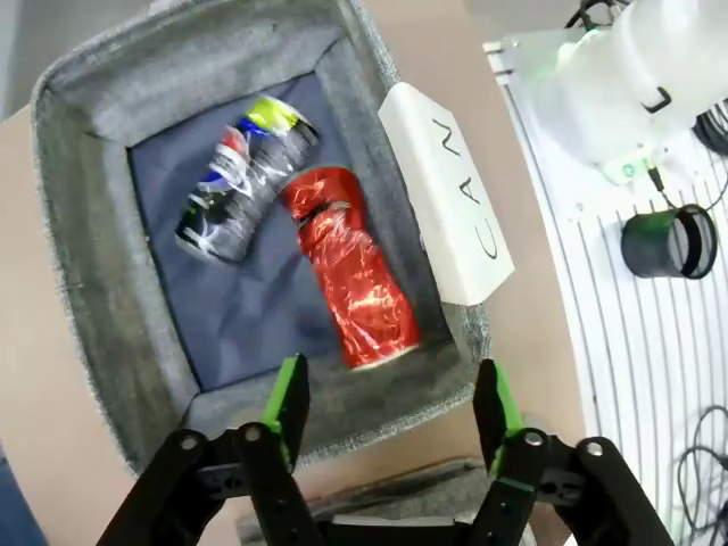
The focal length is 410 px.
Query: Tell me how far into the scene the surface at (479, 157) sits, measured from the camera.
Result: 290 millimetres, roughly.
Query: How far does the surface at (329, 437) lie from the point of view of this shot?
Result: 222 millimetres, roughly.
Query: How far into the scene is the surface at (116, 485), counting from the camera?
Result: Looks like 303 millimetres.
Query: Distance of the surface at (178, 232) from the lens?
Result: Approximately 249 millimetres.
